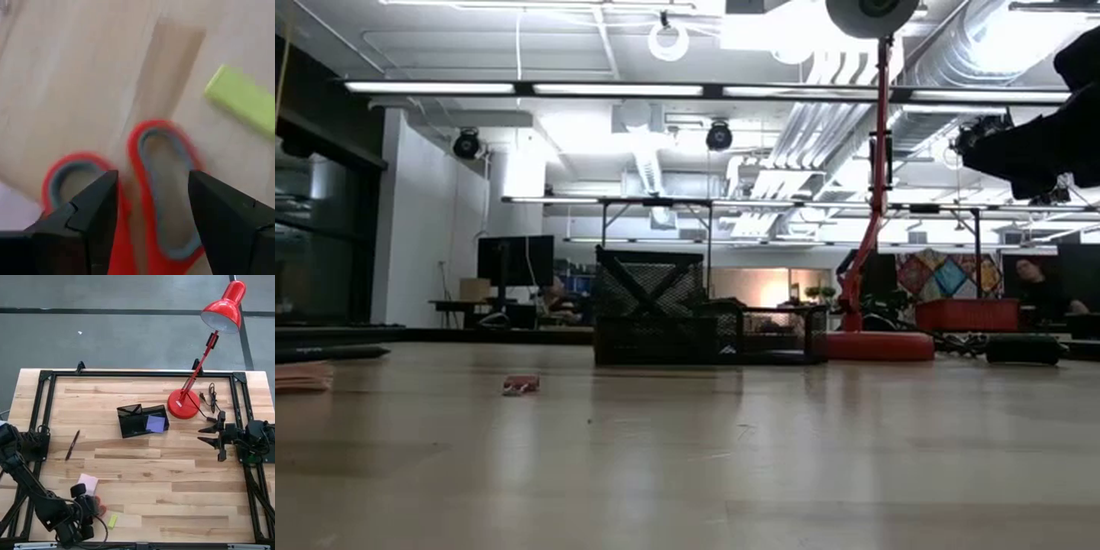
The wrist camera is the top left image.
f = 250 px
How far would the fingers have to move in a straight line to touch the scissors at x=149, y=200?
1.7 centimetres
